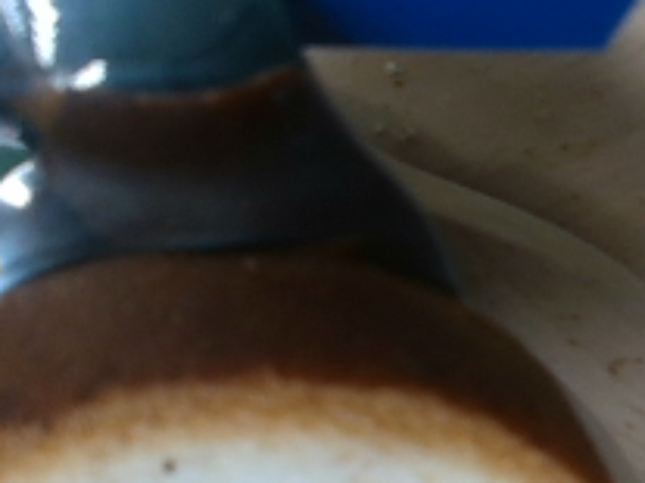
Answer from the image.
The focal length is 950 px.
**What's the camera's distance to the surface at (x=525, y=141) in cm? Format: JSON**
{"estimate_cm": 12.8}

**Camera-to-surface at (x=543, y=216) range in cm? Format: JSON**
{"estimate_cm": 13.3}

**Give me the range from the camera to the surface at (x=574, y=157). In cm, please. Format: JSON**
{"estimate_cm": 12.9}

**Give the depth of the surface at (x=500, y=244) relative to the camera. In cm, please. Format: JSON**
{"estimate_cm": 11.7}

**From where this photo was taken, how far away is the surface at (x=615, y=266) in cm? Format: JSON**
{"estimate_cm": 12.5}

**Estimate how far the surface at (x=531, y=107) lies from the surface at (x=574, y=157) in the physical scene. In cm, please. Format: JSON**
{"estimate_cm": 1.0}

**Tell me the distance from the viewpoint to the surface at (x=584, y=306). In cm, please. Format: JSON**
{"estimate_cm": 12.0}

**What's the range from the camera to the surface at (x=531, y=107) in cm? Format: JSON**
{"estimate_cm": 12.6}

